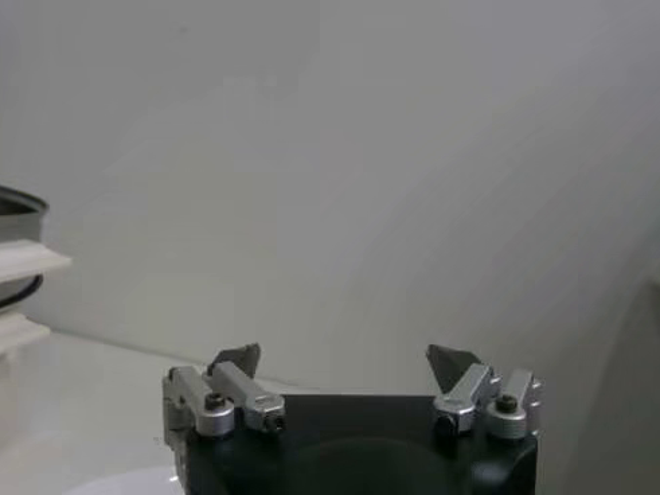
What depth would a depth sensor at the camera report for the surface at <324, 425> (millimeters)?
150 mm
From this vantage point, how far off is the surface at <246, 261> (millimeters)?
647 mm
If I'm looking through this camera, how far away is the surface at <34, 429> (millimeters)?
433 mm
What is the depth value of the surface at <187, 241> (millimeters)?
644 mm
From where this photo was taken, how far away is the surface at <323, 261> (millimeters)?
644 mm
